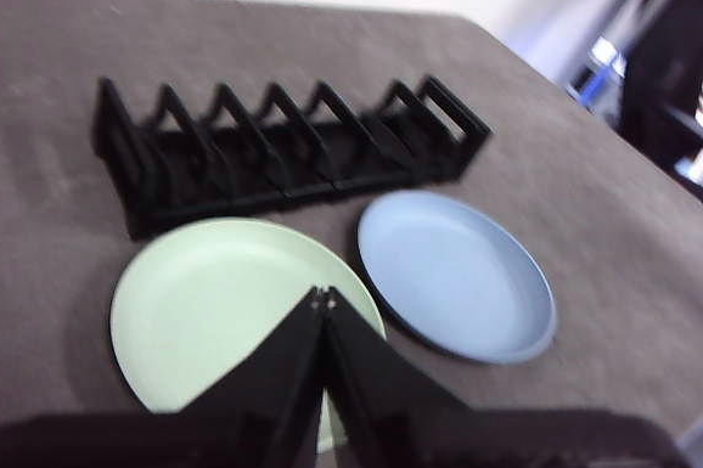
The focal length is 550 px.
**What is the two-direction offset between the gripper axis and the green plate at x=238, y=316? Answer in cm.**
6.5 centimetres left, then 16.7 centimetres down

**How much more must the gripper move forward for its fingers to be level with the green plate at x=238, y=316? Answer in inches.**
~9.9 inches

